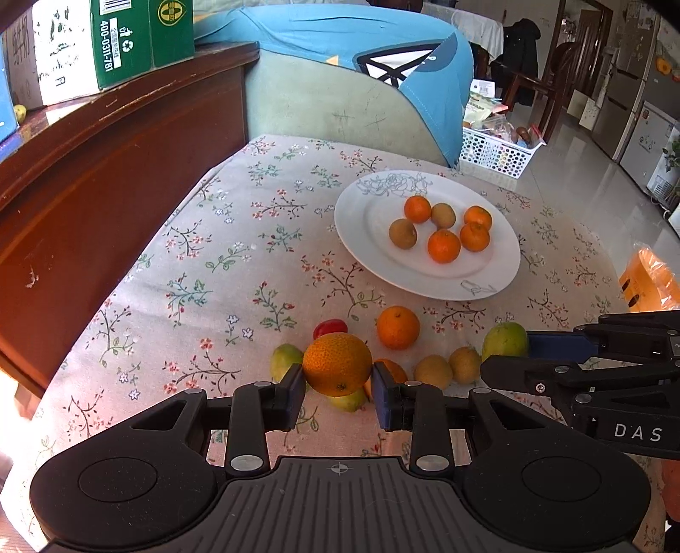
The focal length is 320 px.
Prompt: If the orange located at [336, 363] is handed over to where the green fruit located at [506, 338] sits, which way does it travel in the image, right or left?
Response: right

Prompt: To shove the green fruit located at [506, 338] toward the middle of the image, which side of it do you press on, left or right?
Response: right

